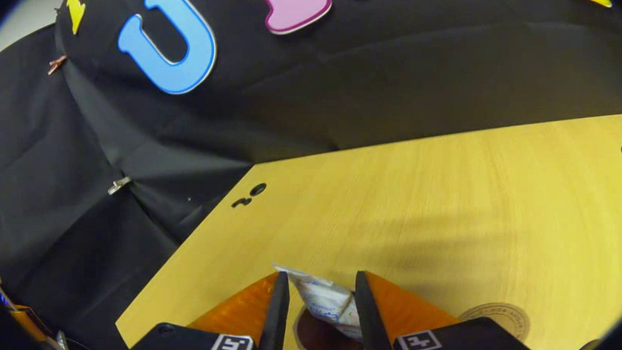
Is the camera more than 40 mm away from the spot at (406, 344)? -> Yes
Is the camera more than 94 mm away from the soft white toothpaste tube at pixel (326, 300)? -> Yes
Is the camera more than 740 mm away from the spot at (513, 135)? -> No
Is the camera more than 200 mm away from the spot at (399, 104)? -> Yes
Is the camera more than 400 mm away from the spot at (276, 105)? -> Yes
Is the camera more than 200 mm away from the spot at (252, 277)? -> Yes
